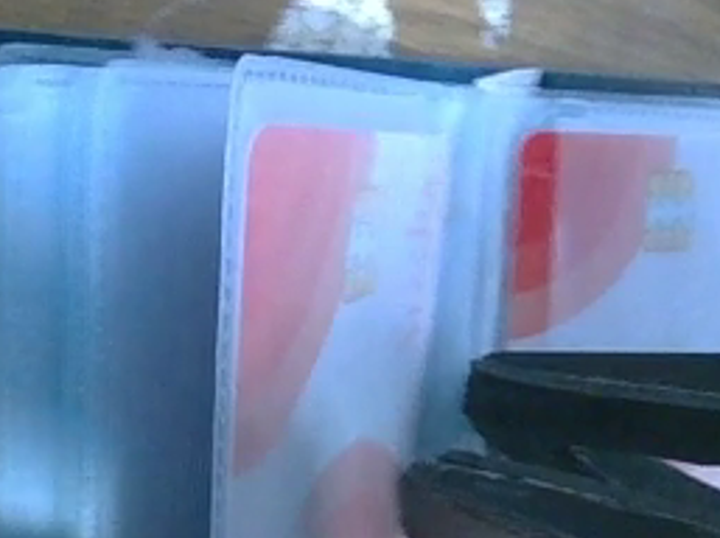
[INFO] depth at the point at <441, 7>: 0.138 m
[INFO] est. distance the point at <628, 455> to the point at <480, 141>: 0.043 m
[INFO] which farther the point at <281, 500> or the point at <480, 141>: The point at <480, 141>
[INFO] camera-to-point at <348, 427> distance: 0.115 m
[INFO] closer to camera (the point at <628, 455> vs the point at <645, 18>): The point at <628, 455>
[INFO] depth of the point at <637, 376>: 0.125 m
